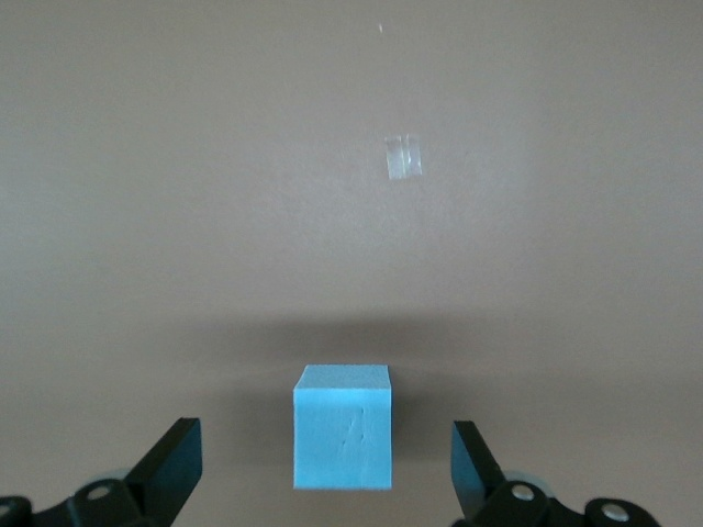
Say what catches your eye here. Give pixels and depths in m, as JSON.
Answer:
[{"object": "blue block", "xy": [343, 426], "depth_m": 0.233}]

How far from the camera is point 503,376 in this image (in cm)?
29.9

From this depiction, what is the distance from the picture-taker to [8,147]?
30.1 cm

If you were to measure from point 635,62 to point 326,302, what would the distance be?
269 millimetres

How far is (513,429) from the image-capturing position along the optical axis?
30.0 centimetres

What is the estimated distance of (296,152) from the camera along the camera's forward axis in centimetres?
29.7

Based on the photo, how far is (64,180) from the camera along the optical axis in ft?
0.989

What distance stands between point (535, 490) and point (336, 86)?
269mm

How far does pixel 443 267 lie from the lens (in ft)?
0.977

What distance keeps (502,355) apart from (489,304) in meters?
0.037

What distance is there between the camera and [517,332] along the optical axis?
0.298 m

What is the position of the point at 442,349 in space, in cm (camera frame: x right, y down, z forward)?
(6.1, 5.7, 30.0)

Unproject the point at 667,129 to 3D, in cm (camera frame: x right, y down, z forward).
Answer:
(21.5, -9.6, 29.1)

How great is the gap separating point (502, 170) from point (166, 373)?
0.913 ft

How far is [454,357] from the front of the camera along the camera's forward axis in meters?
0.300
